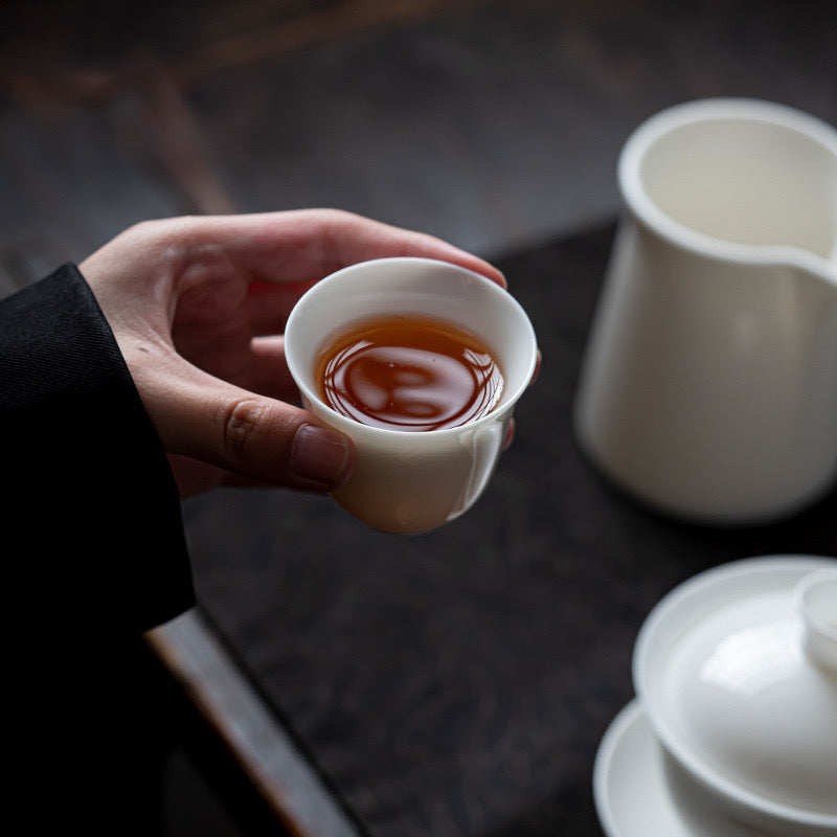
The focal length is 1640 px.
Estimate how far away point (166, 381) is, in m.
0.45
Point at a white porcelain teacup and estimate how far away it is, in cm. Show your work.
Pixel: (408, 456)
Edge pixels: (404, 257), (427, 529)
Apparent span = sqrt((427 - 404)^2 + (529 - 257)^2) = 273 px
True span: about 7.2 cm
Distance = focal length * true span / apparent span = 1640 * 7.2 / 273 = 43.3 cm
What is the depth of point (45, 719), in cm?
52.7
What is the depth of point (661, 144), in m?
0.56
